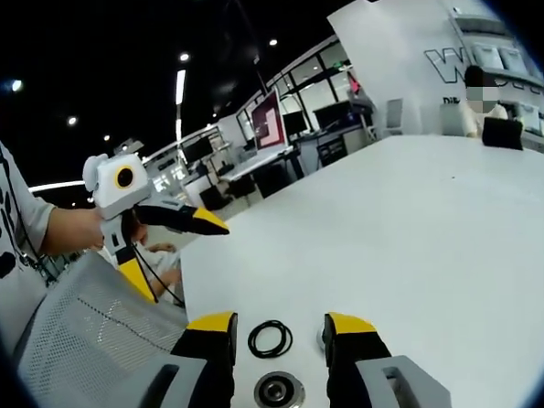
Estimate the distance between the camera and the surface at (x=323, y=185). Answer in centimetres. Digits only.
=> 55
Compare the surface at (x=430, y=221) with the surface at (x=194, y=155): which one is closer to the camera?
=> surface at (x=430, y=221)
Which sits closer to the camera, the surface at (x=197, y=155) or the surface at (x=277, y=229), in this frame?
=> surface at (x=277, y=229)
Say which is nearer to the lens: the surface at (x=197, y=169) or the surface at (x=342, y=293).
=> surface at (x=342, y=293)
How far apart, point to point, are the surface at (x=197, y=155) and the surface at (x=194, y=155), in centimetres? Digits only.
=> 6
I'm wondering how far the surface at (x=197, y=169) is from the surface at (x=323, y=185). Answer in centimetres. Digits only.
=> 316
